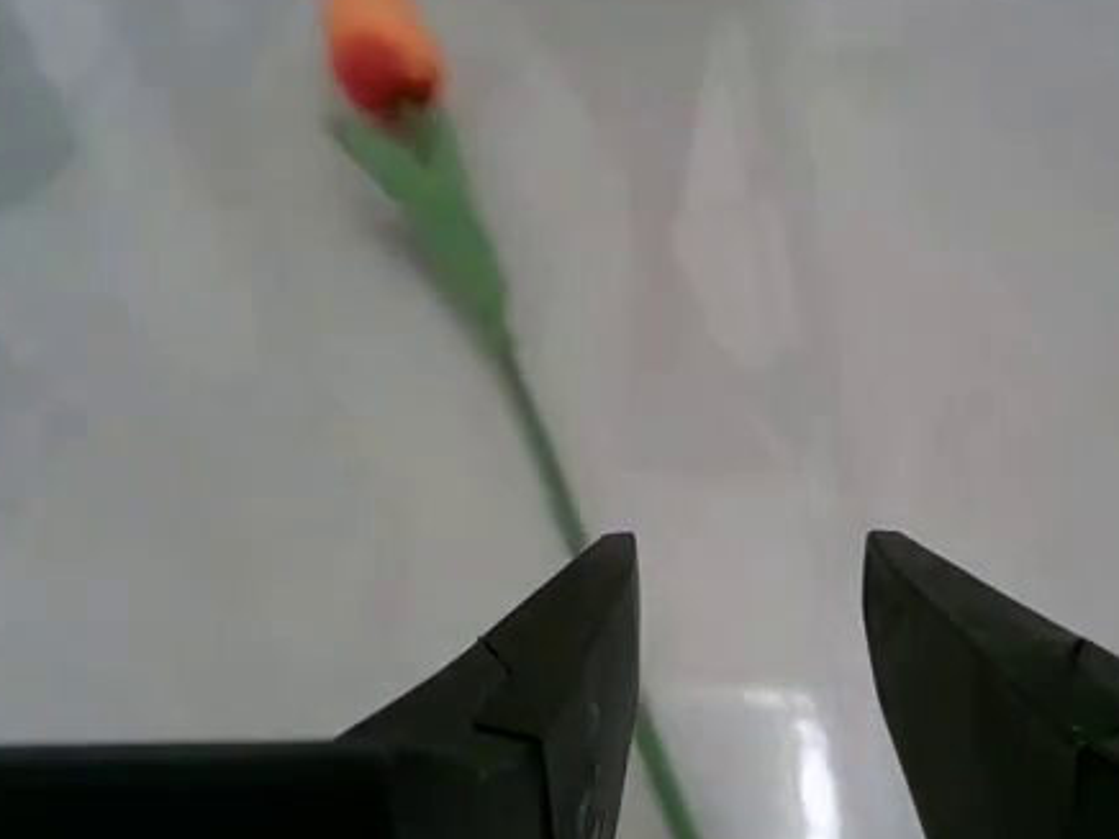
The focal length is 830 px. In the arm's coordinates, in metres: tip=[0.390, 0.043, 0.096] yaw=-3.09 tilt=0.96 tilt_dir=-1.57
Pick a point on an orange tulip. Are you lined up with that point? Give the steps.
Orange tulip: pixel (381, 39)
Where the gripper would land if it went straight down: (687, 748)
Gap right in the image: about -0.100 m
Gap up in the image: about 0.200 m
Image right, in the arm's axes = (cos(yaw), sin(yaw)) = (cos(-3.09), sin(-3.09)) = (-0.999, -0.052)
Image up, in the arm's axes = (-sin(yaw), cos(yaw)) = (0.052, -0.999)
Move = gap right * image right + gap up * image up = -0.100 * (-0.999, -0.052) + 0.200 * (0.052, -0.999) = (0.110, -0.195) m
New position = tip + move = (0.390, 0.043) + (0.110, -0.195) = (0.500, -0.152) m
Length of the move = sqrt(0.110^2 + (-0.195)^2) = 0.224 m
Lined up (within 0.02 m)? 0.224 >= 0.02, so no
